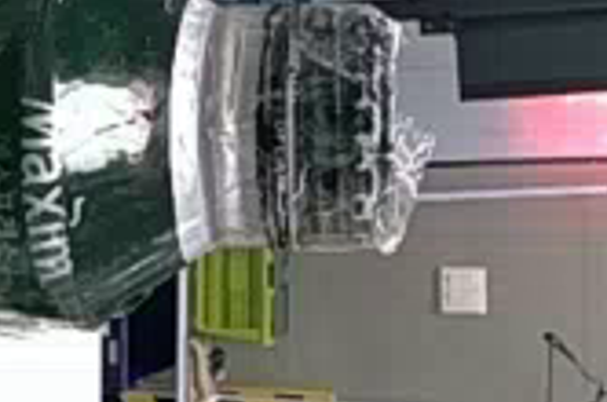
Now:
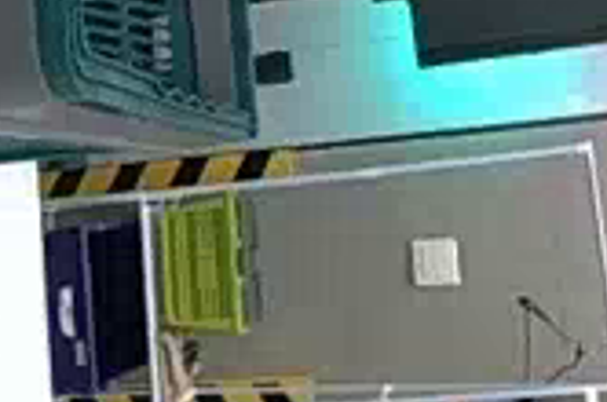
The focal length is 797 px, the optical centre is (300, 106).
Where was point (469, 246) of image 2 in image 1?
[498, 277]
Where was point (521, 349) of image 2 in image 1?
[543, 383]
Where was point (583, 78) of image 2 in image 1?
out of view
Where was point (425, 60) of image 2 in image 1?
[467, 94]
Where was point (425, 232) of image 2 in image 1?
[455, 259]
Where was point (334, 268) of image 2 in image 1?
[362, 288]
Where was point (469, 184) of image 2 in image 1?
[502, 216]
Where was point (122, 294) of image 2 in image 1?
[155, 297]
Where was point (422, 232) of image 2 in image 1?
[452, 259]
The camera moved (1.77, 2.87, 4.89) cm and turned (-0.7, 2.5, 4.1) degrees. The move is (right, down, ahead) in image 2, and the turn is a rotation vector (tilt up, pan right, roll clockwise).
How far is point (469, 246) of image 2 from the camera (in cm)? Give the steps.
In image 1: (498, 277)
Lens distortion: small
Corrected for the turn = (498, 277) rotated by (0.7, -2.5, -4.1) degrees = (472, 252)
Parallax in y = 252 - 246 = 6 px, too small to triangulate
Depth ≈ 215.3 cm
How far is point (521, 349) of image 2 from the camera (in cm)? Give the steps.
In image 1: (543, 383)
Lens distortion: small
Corrected for the turn = (543, 383) rotated by (0.7, -2.5, -4.1) degrees = (523, 352)
Parallax in y = 352 - 349 = 3 px, too small to triangulate
Depth ≈ 210.7 cm
